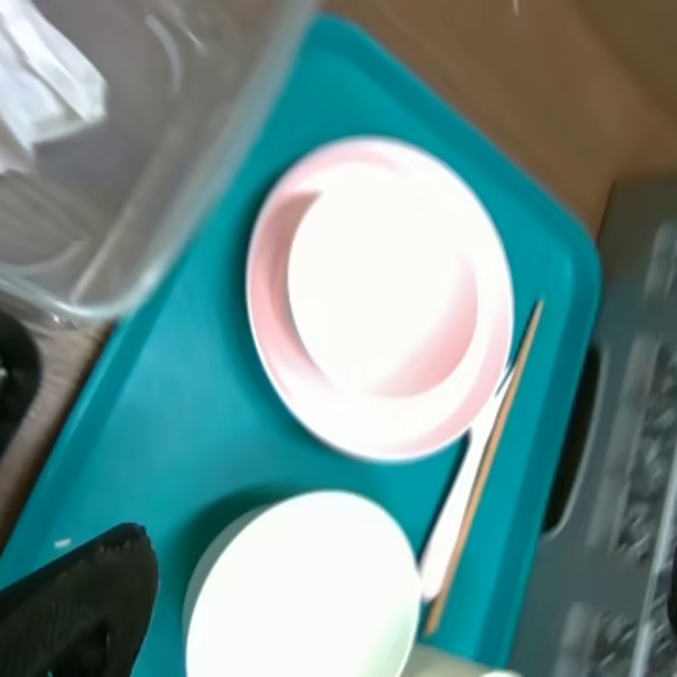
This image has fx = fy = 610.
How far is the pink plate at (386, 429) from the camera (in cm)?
35.4
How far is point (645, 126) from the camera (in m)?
0.575
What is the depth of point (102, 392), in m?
0.269
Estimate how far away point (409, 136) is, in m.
0.396
